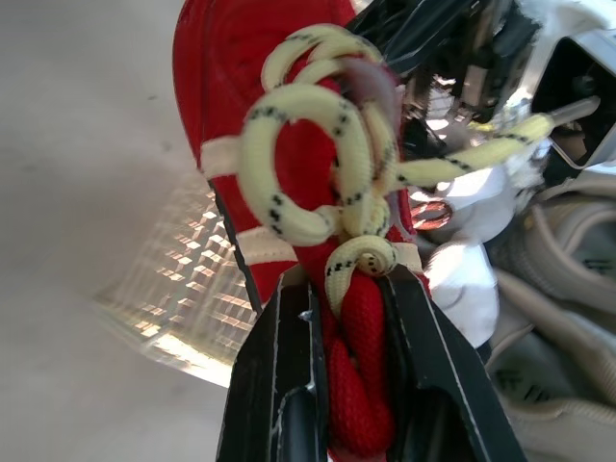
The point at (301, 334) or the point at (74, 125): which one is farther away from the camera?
the point at (74, 125)
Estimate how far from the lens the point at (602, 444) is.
about 0.166 meters
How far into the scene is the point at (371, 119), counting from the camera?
about 0.077 meters
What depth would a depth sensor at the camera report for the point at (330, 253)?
about 0.072 meters
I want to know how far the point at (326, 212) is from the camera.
about 0.072 meters
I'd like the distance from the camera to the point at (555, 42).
about 0.148 meters
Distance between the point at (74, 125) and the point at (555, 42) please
about 0.261 meters
